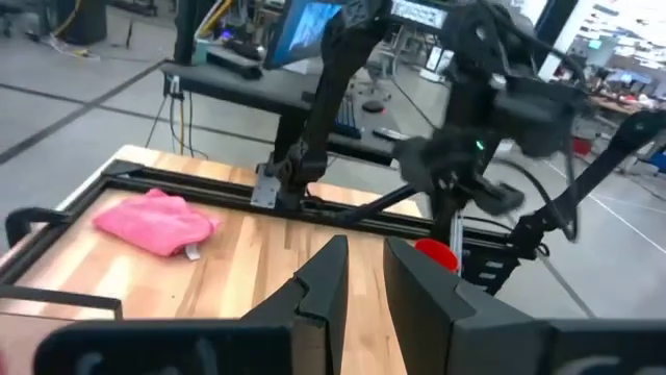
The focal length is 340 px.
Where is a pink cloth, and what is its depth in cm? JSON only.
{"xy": [156, 221], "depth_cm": 57.4}
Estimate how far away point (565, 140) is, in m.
0.362
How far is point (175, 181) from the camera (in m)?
0.709
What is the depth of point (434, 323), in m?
0.065
